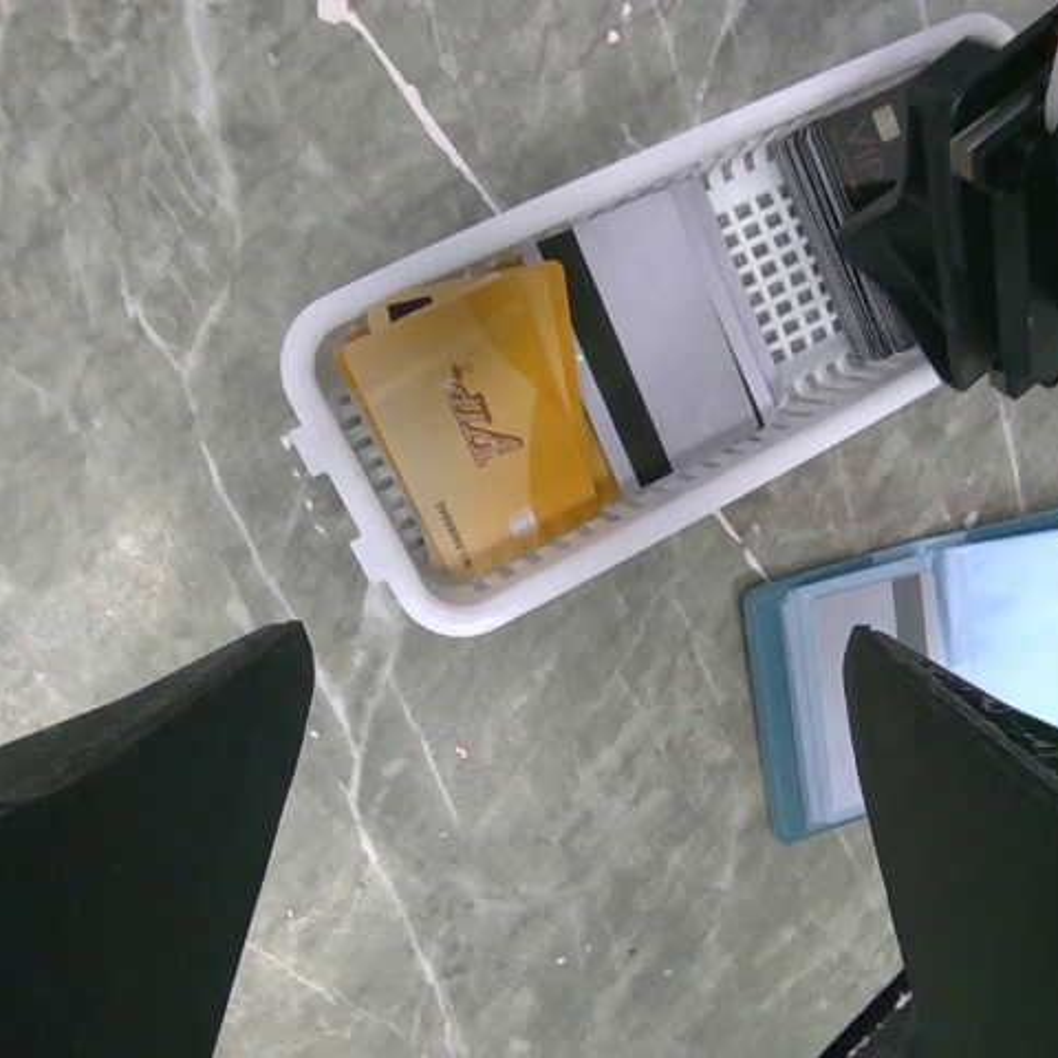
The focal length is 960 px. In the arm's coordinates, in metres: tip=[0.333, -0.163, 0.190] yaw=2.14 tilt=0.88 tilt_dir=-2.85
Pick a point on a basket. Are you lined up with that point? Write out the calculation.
Basket: at (838, 391)
Where the gripper would land if it went straight down: (437, 563)
Error right in the image ≈ 0.143 m
Error up in the image ≈ 0.060 m
Image right, in the arm's axes = (cos(yaw), sin(yaw)) = (cos(2.14), sin(2.14)) = (-0.539, 0.842)
Image up, in the arm's axes = (-sin(yaw), cos(yaw)) = (-0.842, -0.539)
Move = error right * image right + error up * image up = 0.143 * (-0.539, 0.842) + 0.060 * (-0.842, -0.539) = (-0.128, 0.088) m
New position = tip + move = (0.333, -0.163) + (-0.128, 0.088) = (0.205, -0.075) m
Length of the move = sqrt((-0.128)^2 + 0.088^2) = 0.155 m
Lined up (within 0.02 m)? 0.155 >= 0.02, so no
